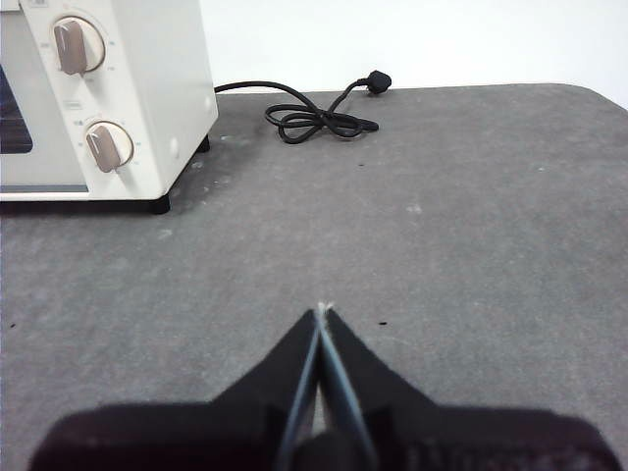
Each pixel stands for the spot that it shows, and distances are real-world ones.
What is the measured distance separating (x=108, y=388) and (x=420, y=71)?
2.123ft

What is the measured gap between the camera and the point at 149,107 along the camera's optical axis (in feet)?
1.171

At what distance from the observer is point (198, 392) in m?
0.252

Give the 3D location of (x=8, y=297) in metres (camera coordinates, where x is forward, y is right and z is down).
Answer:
(0.323, -0.229, 0.047)

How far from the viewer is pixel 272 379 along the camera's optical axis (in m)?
0.086

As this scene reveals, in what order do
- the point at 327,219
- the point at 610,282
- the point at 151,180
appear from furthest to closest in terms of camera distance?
the point at 327,219 > the point at 151,180 > the point at 610,282

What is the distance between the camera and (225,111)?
0.664 meters

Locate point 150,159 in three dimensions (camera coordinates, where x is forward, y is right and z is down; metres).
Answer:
(0.365, -0.141, -0.061)

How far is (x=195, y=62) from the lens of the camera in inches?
18.40

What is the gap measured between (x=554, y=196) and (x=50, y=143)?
0.450 m

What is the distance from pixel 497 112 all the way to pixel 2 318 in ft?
1.997

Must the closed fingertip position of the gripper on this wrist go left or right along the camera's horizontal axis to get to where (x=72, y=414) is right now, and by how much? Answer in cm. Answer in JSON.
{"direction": "left", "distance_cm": 13.6}

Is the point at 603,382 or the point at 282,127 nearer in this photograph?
the point at 603,382

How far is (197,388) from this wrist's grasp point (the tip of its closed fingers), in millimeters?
154

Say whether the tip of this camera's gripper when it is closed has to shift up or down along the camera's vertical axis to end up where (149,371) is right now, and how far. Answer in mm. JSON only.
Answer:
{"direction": "down", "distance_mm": 56}

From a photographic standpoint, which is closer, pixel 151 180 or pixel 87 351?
pixel 87 351

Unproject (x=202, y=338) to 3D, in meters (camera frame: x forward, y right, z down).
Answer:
(0.287, -0.077, 0.067)

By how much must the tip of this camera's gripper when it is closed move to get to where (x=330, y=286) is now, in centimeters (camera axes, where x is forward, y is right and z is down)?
(19.3, 0.6, 1.3)

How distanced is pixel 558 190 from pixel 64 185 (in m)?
0.458

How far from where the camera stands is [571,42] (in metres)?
0.686

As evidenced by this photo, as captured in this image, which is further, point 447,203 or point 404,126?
point 404,126

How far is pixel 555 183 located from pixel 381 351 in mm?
293

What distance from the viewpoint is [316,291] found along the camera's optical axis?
322mm

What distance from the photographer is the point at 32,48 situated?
0.318 meters

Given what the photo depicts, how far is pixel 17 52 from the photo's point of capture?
320 mm

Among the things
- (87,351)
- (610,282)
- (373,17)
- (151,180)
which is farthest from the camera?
(373,17)

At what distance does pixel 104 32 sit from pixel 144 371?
23.1 cm
